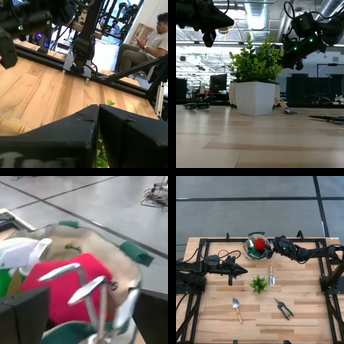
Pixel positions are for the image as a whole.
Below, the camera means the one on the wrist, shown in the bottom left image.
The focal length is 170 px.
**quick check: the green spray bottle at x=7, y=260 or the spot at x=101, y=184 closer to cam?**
The green spray bottle at x=7, y=260 sits closer.

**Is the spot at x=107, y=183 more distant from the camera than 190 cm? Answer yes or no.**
yes

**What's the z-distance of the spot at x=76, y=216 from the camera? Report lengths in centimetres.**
Around 261.3 cm.

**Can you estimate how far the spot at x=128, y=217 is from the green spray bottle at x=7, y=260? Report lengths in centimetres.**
It's about 258.5 cm.

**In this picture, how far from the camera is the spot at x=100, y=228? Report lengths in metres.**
The spot at x=100, y=228 sits about 2.337 m away.

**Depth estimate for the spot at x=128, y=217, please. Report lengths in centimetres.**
About 256.0 cm.

